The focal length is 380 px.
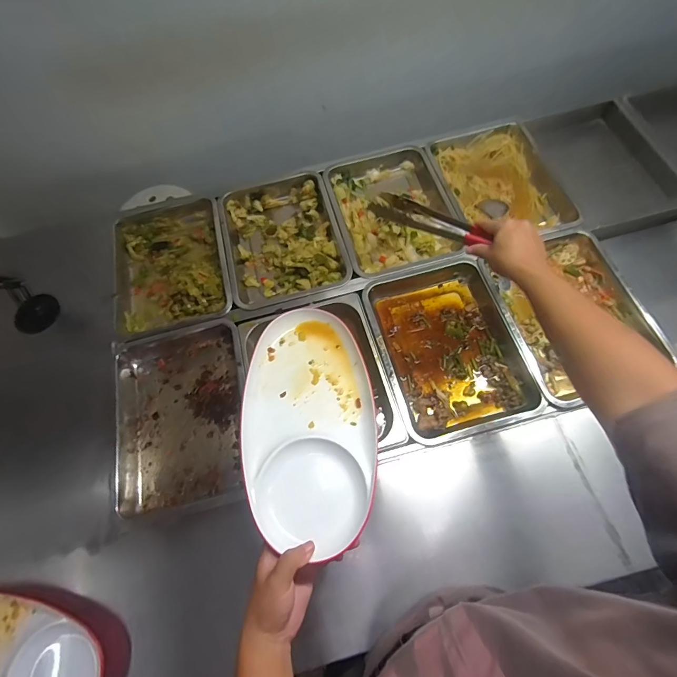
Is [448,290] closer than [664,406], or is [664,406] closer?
[664,406]

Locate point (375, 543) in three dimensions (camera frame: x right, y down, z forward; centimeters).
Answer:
(10.7, 59.9, 109.6)

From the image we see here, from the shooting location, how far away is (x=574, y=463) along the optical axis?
631mm

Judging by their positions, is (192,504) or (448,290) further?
(448,290)

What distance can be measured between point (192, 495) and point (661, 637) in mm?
666

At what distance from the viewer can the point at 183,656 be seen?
0.573m

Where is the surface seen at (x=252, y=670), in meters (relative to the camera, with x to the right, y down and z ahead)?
(-0.087, 0.335, 0.378)

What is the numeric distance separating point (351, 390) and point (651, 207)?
93.6 cm

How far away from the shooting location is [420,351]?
0.770 meters

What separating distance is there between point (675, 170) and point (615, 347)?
80.2 centimetres

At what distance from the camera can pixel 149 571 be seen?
61.6cm

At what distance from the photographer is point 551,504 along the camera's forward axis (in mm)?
673

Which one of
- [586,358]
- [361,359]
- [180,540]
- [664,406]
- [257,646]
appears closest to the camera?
[664,406]

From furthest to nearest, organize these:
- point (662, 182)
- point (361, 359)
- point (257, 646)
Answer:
point (662, 182), point (361, 359), point (257, 646)

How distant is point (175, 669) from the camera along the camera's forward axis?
0.562 m

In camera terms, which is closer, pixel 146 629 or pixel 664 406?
pixel 664 406

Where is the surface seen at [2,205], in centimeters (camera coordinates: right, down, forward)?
(-112.5, -44.7, 125.6)

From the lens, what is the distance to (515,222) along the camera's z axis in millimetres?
535

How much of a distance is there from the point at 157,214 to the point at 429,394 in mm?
808

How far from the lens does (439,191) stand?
898mm

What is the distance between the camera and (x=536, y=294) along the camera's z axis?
0.488m

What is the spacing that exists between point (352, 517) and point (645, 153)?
1142 millimetres

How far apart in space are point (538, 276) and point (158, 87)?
5.353 ft
